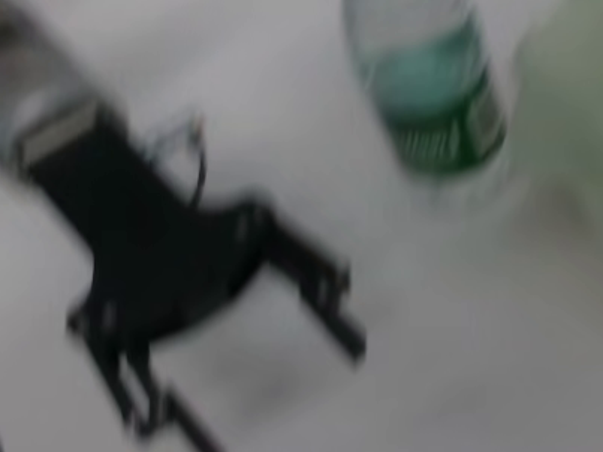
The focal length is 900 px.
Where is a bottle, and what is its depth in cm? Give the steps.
Position in the image: (413, 35)
Edge pixels: (352, 60), (477, 18)
Size in pixels = sqrt((477 - 352)**2 + (60 - 18)**2) = 132 px
True size ~ 5.7 cm
Depth = focal length * true size / size in pixels = 900 * 5.7 / 132 = 38.9 cm
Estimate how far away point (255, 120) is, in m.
0.55
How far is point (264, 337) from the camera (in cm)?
45.3
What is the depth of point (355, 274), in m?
0.46
